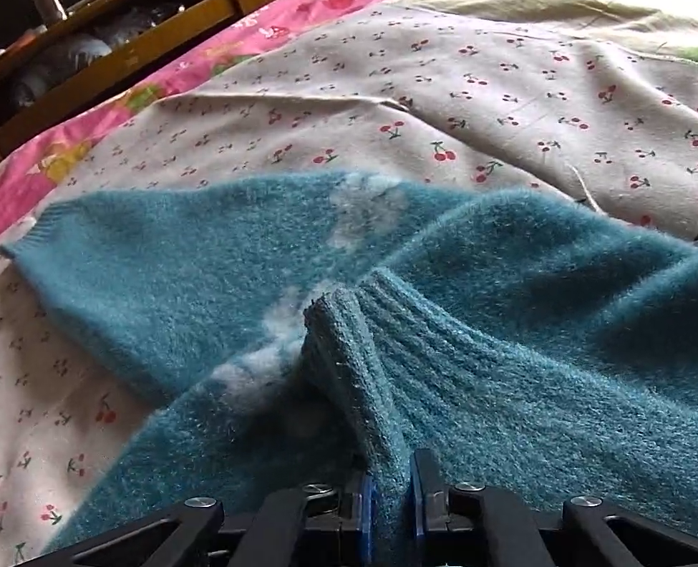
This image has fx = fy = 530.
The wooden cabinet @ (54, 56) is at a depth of 99cm.
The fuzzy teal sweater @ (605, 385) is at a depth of 15cm.
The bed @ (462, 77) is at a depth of 34cm.
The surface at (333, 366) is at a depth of 14cm.
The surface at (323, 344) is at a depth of 15cm.
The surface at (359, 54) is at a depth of 41cm.
